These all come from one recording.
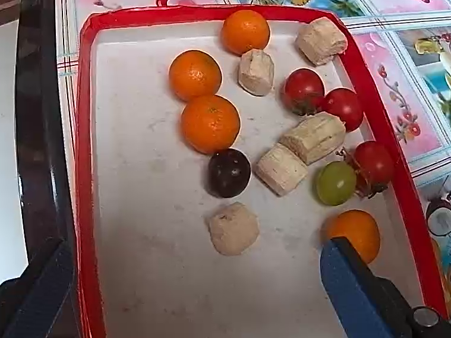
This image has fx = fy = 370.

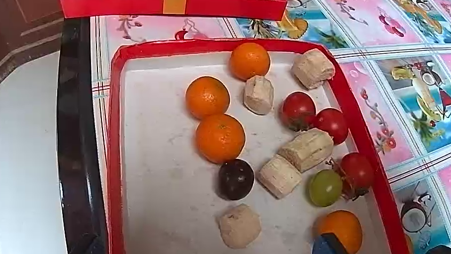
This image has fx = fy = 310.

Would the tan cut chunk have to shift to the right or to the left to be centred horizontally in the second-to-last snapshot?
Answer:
Left.
